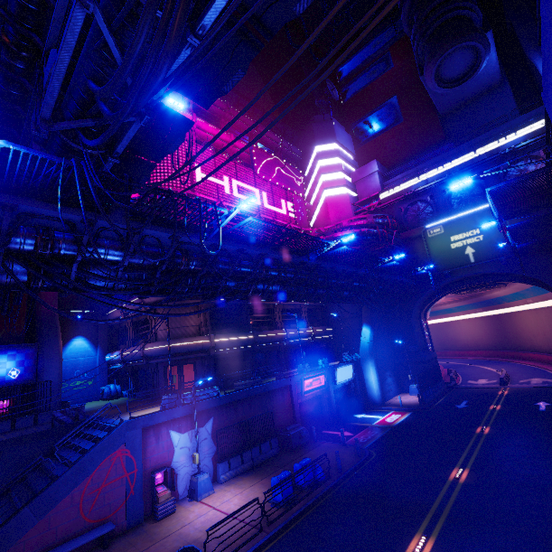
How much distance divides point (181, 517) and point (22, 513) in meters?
6.40

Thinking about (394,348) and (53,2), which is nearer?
(53,2)

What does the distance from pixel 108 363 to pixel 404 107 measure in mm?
55140

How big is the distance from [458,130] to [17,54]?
49.6 meters

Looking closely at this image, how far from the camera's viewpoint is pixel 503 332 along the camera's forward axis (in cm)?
5084

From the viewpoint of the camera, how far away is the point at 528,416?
845 inches

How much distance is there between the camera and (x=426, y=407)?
27.0 metres

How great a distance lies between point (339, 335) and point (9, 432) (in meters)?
32.9

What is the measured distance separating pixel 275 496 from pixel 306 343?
23.5 meters

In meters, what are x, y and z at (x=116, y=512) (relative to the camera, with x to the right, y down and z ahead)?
(-7.33, 10.91, 13.23)

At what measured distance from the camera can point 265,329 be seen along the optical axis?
103ft

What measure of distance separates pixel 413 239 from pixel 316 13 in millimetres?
51178

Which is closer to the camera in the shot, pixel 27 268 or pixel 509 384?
pixel 27 268

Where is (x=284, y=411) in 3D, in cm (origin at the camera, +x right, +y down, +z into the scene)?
(62, 1062, 2261)

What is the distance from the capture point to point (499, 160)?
105ft

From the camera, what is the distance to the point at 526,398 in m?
26.0

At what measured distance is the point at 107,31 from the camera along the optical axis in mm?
5740

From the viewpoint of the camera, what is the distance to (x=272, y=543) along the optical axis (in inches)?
450

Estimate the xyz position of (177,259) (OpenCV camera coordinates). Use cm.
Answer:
(-428, -70, 1252)

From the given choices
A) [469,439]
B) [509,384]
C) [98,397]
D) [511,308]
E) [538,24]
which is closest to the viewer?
[538,24]

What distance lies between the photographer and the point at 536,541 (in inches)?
386

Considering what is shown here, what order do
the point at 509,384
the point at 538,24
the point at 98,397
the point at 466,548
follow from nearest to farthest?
the point at 538,24, the point at 466,548, the point at 98,397, the point at 509,384

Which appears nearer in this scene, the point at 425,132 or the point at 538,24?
the point at 538,24
